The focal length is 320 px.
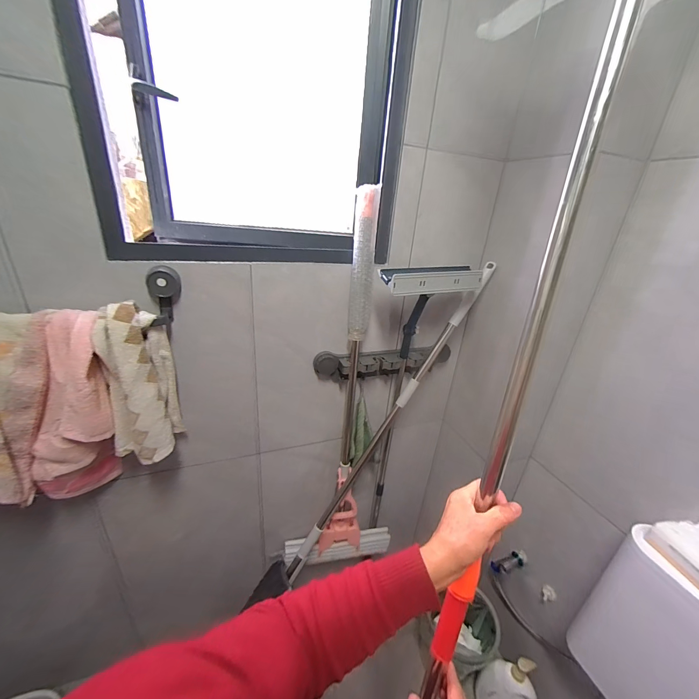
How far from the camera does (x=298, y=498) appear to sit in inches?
45.20

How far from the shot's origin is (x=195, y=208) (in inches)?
36.79

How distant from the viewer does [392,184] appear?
77.2 centimetres

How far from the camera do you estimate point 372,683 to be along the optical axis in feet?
3.650

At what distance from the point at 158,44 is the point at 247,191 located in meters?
0.377

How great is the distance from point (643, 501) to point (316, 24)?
158.4cm

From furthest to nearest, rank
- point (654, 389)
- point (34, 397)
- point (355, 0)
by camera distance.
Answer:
point (355, 0) → point (654, 389) → point (34, 397)

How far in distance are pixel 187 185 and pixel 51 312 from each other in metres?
0.508

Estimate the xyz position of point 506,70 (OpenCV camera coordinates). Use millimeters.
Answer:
(367, -651, 743)

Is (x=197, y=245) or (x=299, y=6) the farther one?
(x=299, y=6)

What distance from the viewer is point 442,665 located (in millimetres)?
437

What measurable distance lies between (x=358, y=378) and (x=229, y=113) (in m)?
0.865

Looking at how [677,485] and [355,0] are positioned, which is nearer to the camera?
[677,485]

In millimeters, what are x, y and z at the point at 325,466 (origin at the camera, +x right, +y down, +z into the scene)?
(-89, 426, 1161)

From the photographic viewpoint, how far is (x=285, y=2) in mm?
901

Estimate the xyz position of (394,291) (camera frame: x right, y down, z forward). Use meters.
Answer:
(0.099, -0.129, 0.702)

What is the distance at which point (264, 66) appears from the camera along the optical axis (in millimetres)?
955

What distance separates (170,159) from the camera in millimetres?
834

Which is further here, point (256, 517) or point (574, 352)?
point (256, 517)

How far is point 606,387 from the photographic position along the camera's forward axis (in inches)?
32.29

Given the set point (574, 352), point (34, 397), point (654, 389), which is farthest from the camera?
point (574, 352)

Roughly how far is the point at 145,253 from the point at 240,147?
1.755 ft

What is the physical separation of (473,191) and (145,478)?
1193 mm
